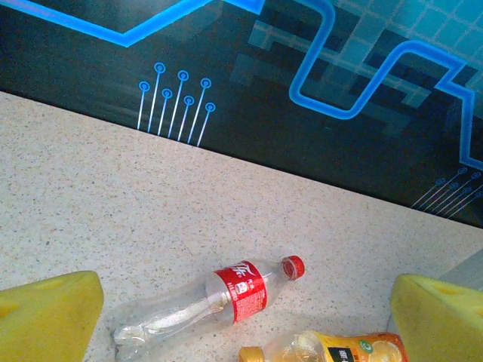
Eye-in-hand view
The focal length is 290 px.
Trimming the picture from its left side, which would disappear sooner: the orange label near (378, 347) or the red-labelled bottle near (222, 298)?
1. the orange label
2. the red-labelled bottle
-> 2.
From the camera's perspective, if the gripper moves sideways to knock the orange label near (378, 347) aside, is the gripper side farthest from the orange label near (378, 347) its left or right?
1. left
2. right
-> 1.
